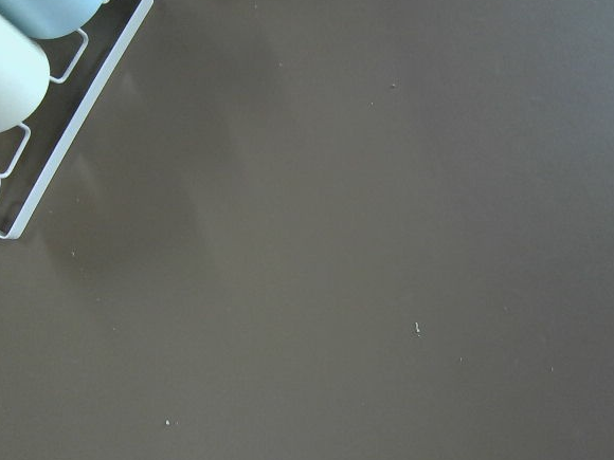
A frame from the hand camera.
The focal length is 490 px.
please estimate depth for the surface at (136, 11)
39.8 cm
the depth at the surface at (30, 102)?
31.2 cm
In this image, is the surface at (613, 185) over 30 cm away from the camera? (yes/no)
Yes
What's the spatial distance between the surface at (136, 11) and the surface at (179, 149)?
11.6 cm
